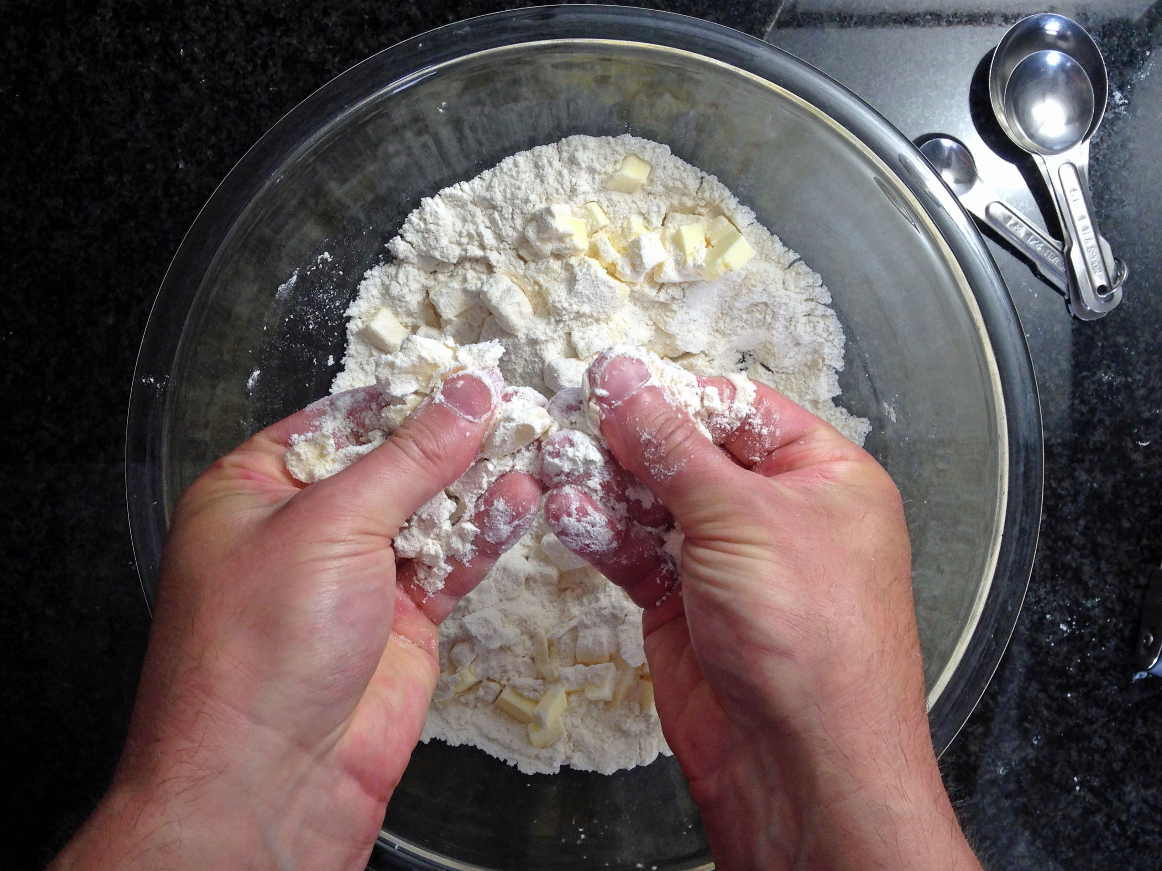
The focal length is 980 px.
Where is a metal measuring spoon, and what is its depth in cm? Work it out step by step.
Pixel: (1059, 136)
Edge pixels: (1033, 15), (1096, 317)
Size in the image = √((1096 − 1033)² + (317 − 15)²) = 309 px
True size ≈ 10.8 cm
Depth = focal length × true size / size in the image = 980 × 10.8 / 309 = 34.3 cm
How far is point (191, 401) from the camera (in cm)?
33.0
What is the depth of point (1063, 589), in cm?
34.9
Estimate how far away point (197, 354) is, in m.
0.33
